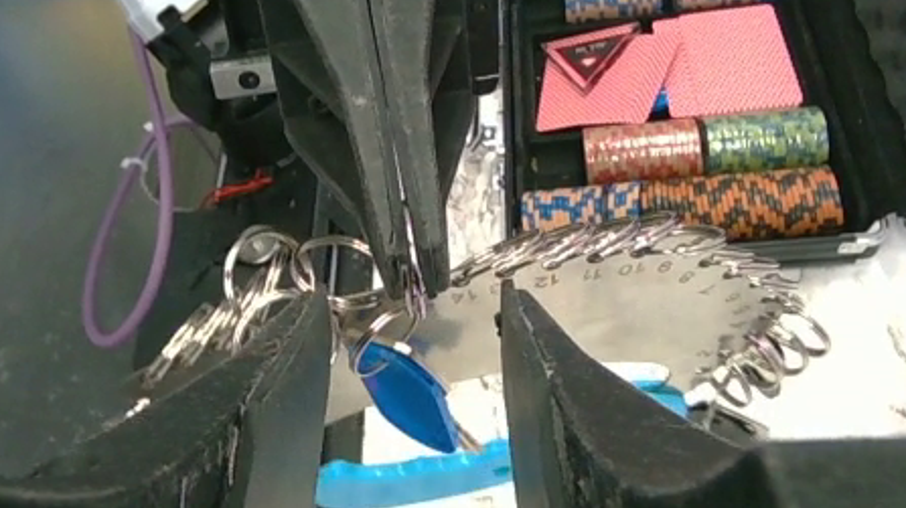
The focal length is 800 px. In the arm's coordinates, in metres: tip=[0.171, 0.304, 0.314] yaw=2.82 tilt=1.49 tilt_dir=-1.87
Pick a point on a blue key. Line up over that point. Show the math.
Blue key: at (408, 393)
Where the gripper would land: (435, 353)
Error right in the picture: about -0.008 m
Error up in the picture: about -0.005 m
Picture right, in the arm's axes = (cos(yaw), sin(yaw)) = (cos(2.82), sin(2.82)) = (-0.949, 0.316)
Picture up, in the arm's axes = (-sin(yaw), cos(yaw)) = (-0.316, -0.949)
Move = error right * picture right + error up * picture up = -0.008 * (-0.949, 0.316) + (-0.005) * (-0.316, -0.949) = (0.009, 0.002) m
New position = tip + move = (0.171, 0.304) + (0.009, 0.002) = (0.180, 0.306) m
Length of the move = sqrt(0.009^2 + 0.002^2) = 0.009 m
Lined up to begin with (within 0.02 m)? 0.009 < 0.02, so yes
